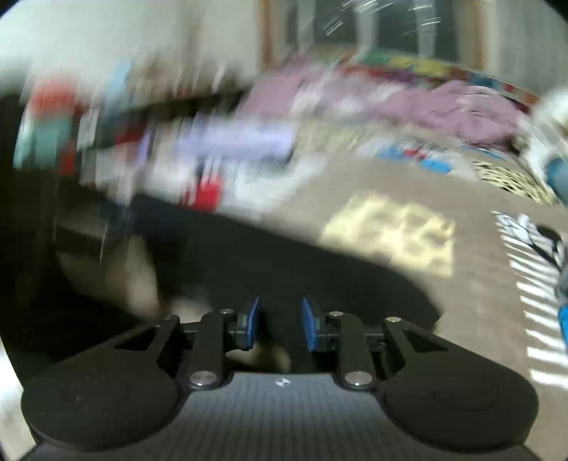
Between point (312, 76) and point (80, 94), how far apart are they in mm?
1343

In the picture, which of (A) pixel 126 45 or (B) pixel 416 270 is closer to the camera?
(B) pixel 416 270

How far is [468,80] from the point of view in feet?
3.438

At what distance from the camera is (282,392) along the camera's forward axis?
0.052 m

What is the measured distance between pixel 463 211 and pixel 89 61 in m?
2.104

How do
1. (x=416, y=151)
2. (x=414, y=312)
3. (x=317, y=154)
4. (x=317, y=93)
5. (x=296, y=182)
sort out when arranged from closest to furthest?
(x=414, y=312)
(x=296, y=182)
(x=317, y=154)
(x=416, y=151)
(x=317, y=93)

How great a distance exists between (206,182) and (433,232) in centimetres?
34.1

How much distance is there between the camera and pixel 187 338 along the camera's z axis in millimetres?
83

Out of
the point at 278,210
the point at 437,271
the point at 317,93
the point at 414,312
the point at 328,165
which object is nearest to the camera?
the point at 414,312

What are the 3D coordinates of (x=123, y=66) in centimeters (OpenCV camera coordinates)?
(-110.1, -120.1, 129.0)

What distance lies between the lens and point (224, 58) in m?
1.785

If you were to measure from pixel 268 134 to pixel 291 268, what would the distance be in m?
0.484

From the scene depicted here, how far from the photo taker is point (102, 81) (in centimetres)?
126.0

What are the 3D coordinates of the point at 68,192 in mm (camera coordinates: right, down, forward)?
(-152, -33, 141)

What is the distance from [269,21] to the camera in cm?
147.7

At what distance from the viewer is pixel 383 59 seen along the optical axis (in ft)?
4.163

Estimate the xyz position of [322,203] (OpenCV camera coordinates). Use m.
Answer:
(0.054, -0.045, 0.337)

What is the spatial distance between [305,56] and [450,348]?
1.916m

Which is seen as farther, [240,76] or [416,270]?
[240,76]

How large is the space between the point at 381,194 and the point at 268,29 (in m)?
1.911

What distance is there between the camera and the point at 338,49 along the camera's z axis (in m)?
1.374

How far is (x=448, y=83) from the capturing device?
110.9 centimetres

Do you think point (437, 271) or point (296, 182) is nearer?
point (437, 271)
